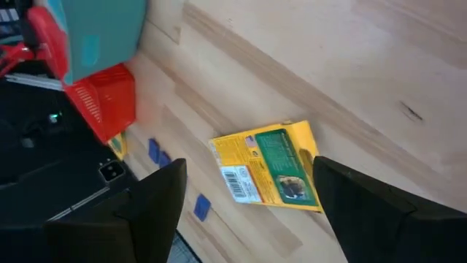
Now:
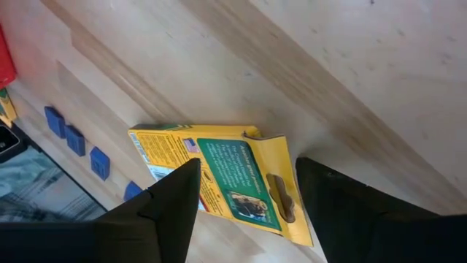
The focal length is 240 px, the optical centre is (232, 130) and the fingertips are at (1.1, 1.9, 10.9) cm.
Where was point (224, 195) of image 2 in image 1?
[274, 180]
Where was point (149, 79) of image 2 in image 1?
[218, 107]
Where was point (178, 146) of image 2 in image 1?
[242, 144]
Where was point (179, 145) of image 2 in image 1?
[242, 143]
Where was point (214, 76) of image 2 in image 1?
[254, 97]
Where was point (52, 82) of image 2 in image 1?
[157, 120]
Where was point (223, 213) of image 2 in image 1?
[275, 200]
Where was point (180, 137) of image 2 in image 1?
[243, 136]
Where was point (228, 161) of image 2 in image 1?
[274, 148]
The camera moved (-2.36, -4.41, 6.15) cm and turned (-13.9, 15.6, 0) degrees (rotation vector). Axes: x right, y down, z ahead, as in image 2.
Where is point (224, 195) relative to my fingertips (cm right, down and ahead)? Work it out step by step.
In image 1: (274, 180)
Lens distortion: small
With the camera's turn undone = (274, 180) rotated by (13.9, -15.6, 0) degrees = (208, 121)
Parallax in y = 121 − 195 = -74 px
Pixels from centre = 121 − 130 = -9 px
Depth = (focal length × move down − pixels from centre × move ahead) ÷ parallax = (240 × (-4.41) − (-9) × 6.15) ÷ (-74) = (-1058.4 − (-55.35)) ÷ (-74) = -1003.05 ÷ (-74) = 13.6 cm
Right of the camera = (x − centre x) × depth ÷ focal length = (224 − 232) × 13.6 ÷ 240 = -0.5 cm
Down from the camera = (y − centre y) × depth ÷ focal length = (195 − 130) × 13.6 ÷ 240 = 3.7 cm
Offset = (right, down, depth) − fingertips = (-0.5, 3.7, 13.6) − (1.1, 1.9, 10.9) = (-1.6, 1.8, 2.7) cm
Between the fingers? no
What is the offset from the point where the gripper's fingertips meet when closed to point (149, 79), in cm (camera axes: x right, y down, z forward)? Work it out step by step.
In image 1: (218, 107)
Lens distortion: small
With the camera's turn undone = (218, 107) rotated by (13.9, -15.6, 0) degrees = (146, 42)
Parallax in y = 42 − 79 = -37 px
Pixels from centre = 42 − 130 = -88 px
Depth = (focal length × move down − pixels from centre × move ahead) ÷ parallax = (240 × (-4.41) − (-88) × 6.15) ÷ (-37) = (-1058.4 − (-541.2)) ÷ (-37) = -517.2 ÷ (-37) = 14.0 cm
Right of the camera = (x − centre x) × depth ÷ focal length = (149 − 232) × 14.0 ÷ 240 = -4.8 cm
Down from the camera = (y − centre y) × depth ÷ focal length = (79 − 130) × 14.0 ÷ 240 = -3.0 cm
Offset = (right, down, depth) − fingertips = (-4.8, -3.0, 14.0) − (1.1, 1.9, 10.9) = (-5.9, -4.9, 3.1) cm
Between the fingers? no
